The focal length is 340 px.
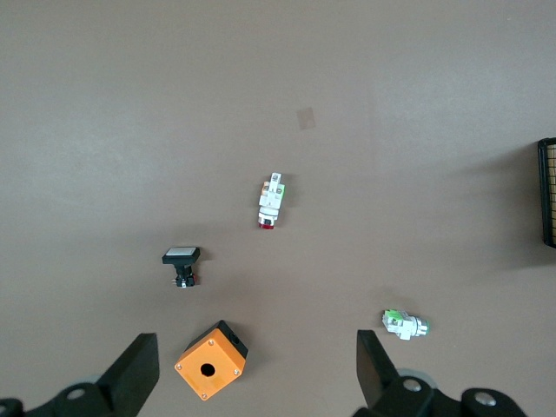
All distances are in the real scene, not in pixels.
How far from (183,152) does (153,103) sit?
0.086 metres

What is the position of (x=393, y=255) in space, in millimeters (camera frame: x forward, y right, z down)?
(520, 175, 67)

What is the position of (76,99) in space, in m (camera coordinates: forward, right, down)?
(0.516, -0.315, -0.175)

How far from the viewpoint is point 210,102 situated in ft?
1.656

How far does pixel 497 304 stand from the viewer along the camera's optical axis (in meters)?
0.520

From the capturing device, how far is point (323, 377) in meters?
0.554

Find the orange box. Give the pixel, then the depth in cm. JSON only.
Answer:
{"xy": [211, 360], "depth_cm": 49.1}

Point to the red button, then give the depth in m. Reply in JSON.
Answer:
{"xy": [272, 201], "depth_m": 0.485}

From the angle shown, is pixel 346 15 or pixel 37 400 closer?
pixel 346 15

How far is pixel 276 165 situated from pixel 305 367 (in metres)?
0.332

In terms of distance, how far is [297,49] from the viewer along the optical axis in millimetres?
487

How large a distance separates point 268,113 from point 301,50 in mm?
101

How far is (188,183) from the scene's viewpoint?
1.718 ft

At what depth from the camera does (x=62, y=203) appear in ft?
1.773

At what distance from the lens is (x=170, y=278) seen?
547mm

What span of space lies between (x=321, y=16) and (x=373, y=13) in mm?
75

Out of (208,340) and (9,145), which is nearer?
(208,340)

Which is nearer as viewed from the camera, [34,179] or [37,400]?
[34,179]

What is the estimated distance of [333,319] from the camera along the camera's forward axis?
53.9 cm
